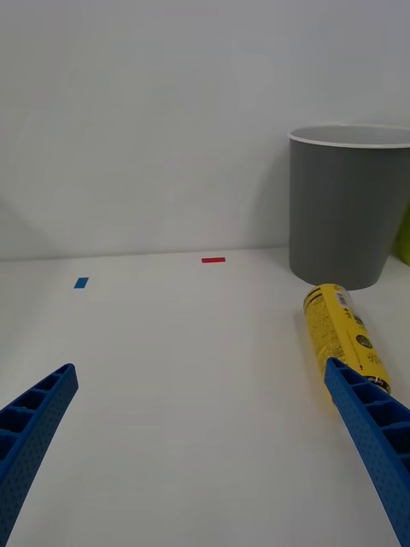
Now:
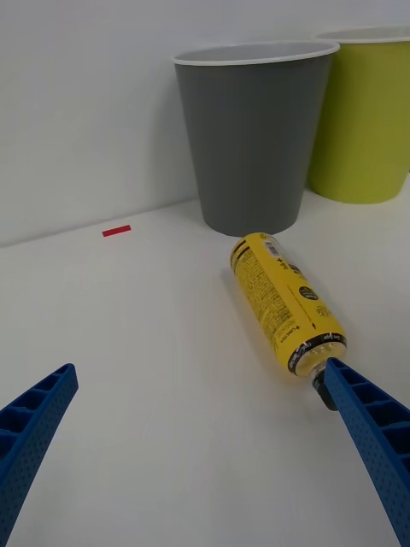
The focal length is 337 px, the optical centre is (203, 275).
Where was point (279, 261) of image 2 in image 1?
[345, 310]
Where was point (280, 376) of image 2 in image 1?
[325, 406]
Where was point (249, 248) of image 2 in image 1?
[322, 294]
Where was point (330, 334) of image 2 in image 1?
[375, 378]
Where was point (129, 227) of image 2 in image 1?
[224, 259]
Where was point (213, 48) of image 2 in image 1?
[326, 126]
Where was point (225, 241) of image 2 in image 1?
[303, 287]
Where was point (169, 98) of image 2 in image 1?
[280, 161]
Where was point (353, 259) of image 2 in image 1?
out of view
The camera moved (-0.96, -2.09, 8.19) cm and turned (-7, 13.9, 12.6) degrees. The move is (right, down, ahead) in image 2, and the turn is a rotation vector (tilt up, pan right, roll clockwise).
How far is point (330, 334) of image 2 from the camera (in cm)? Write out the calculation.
Same point in image 1: (375, 378)
Lens distortion: small
Without the rotation = (375, 378) rotated by (7, -13.9, -12.6) degrees = (291, 301)
Parallax in x = 291 - 330 = -39 px
Pixels from centre = 291 - 203 = 88 px
Depth = (focal length * move right - pixels from centre * move ahead) / parallax = (337 * (-0.96) - 88 * 8.19) / (-39) = (-323.52 - 720.72) / (-39) = -1044.24 / (-39) = 26.8 cm
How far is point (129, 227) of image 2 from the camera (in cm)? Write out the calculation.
Same point in image 1: (224, 259)
Lens distortion: small
Without the rotation = (224, 259) rotated by (7, -13.9, -12.6) degrees = (133, 222)
Parallax in y = 222 - 227 = -5 px, too small to triangulate
Depth by eye ~ 55.8 cm
